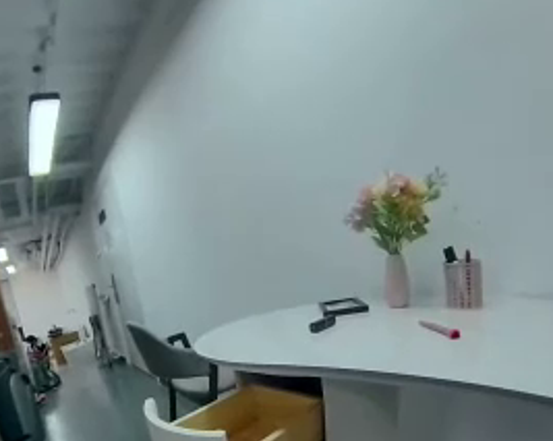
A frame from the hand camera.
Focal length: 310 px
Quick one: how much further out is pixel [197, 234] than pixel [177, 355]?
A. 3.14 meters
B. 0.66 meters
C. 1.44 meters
B
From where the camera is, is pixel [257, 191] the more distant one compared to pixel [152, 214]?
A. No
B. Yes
A
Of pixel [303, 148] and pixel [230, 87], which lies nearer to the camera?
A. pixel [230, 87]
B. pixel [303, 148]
B
